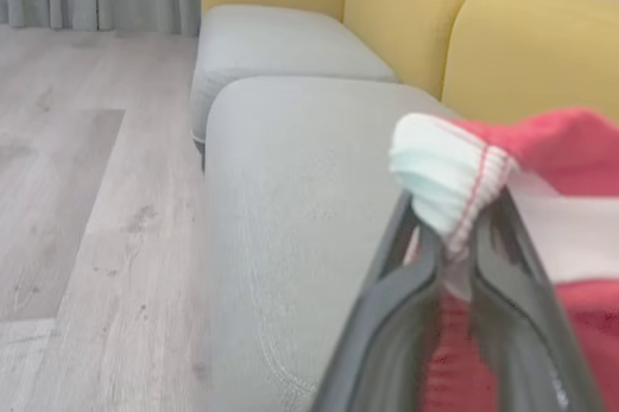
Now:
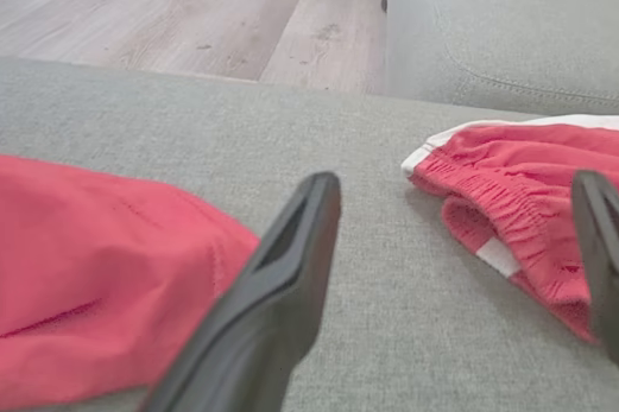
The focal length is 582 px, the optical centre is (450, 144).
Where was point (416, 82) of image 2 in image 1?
[239, 389]
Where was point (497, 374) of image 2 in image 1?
out of view
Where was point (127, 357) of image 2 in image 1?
out of view
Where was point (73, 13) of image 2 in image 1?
out of view
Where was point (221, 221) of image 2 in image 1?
out of view
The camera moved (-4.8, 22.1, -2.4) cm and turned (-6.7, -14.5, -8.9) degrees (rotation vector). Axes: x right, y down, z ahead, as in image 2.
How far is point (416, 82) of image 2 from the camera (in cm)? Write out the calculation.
Match in image 1: (239, 389)
Lens distortion: small
With the camera's turn undone = (239, 389) rotated by (6.7, 14.5, 8.9) degrees = (373, 279)
Parallax in y = 279 − 82 = 197 px
Pixels from centre = 279 − 144 = 135 px
Depth = (focal length × move down − pixels from centre × move ahead) ÷ parallax = (582 × 22.1 − 135 × (-2.4)) ÷ 197 = (12862.2 − (-324)) ÷ 197 = 13186.2 ÷ 197 = 66.9 cm
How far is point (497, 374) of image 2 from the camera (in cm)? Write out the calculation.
Match in image 1: out of view, so can't triangulate
Estimated depth ≈ 20.1 cm
